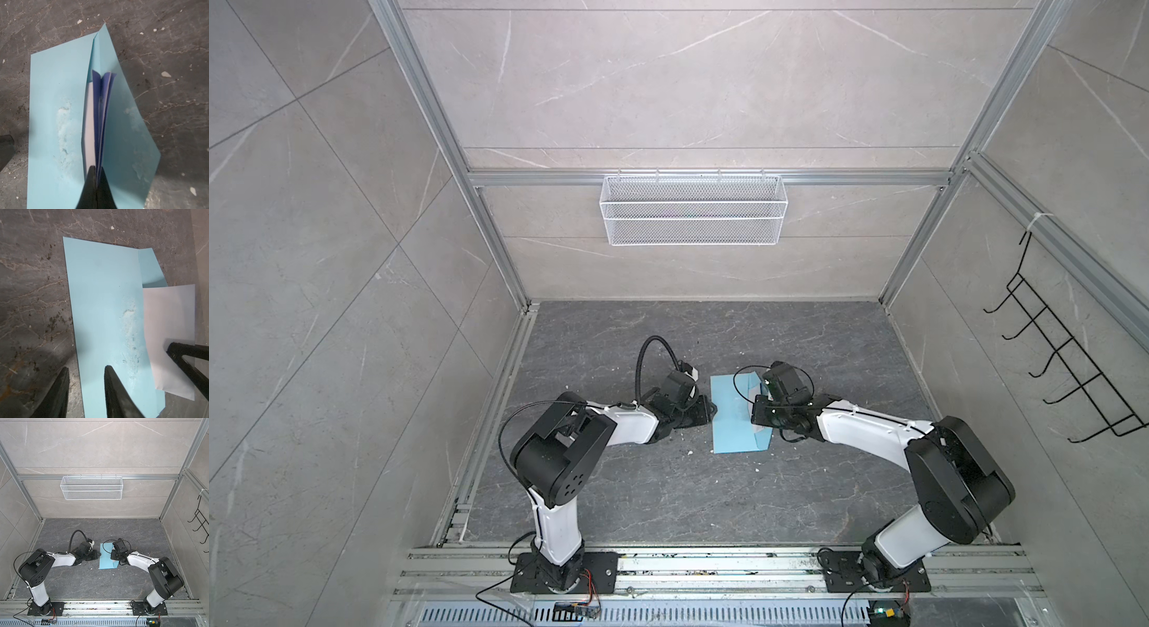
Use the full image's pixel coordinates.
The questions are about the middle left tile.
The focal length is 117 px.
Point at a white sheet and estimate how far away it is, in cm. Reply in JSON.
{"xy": [169, 320], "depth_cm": 14.4}
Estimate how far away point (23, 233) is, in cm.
9.3
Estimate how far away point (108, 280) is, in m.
0.15
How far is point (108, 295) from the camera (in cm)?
14.3
